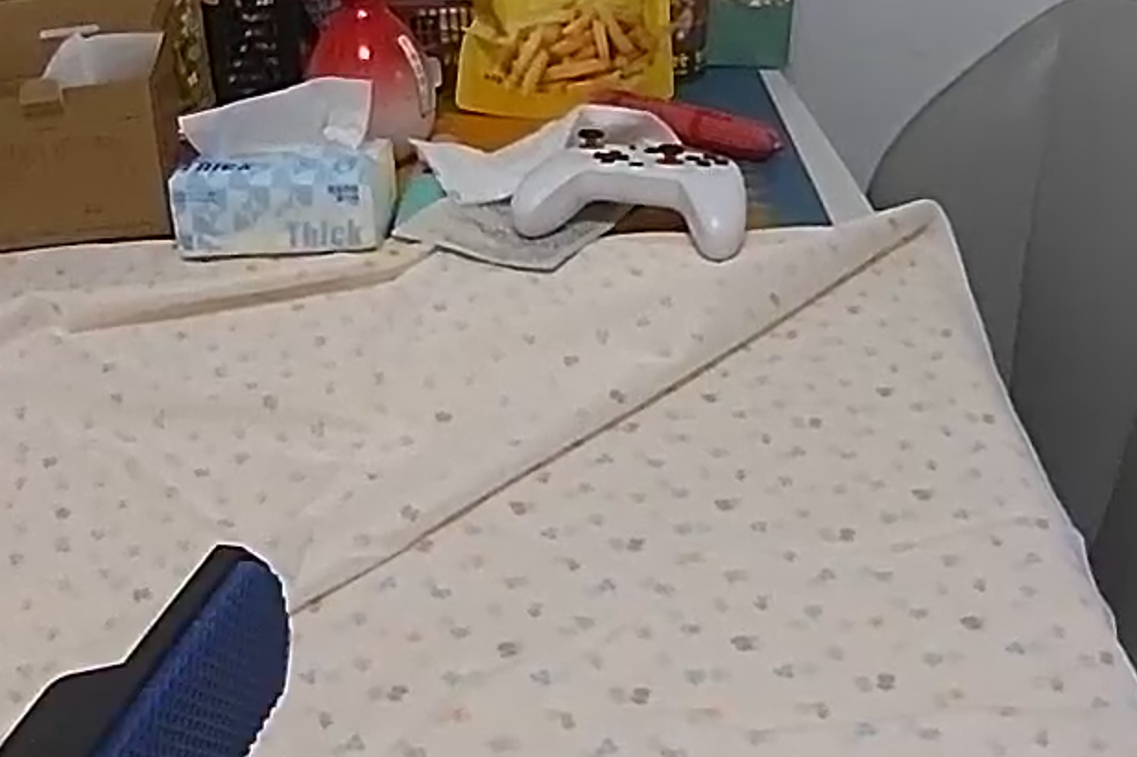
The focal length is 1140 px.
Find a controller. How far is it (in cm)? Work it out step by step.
Position in the image: (687, 181)
Endpoints: (526, 177), (746, 205)
Span in pixels = sqrt((746 - 526)^2 + (205 - 177)^2) = 222 px
Actual span ≈ 14.5 cm
Depth = focal length * actual span / span in pixels = 1140 * 14.5 / 222 = 74.5 cm
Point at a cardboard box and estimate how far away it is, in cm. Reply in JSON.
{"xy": [50, 165], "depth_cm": 67.3}
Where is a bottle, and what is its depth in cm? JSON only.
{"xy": [368, 39], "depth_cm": 81.3}
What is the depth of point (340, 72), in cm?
80.6
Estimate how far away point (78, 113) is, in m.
0.668
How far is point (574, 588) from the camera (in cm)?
43.9
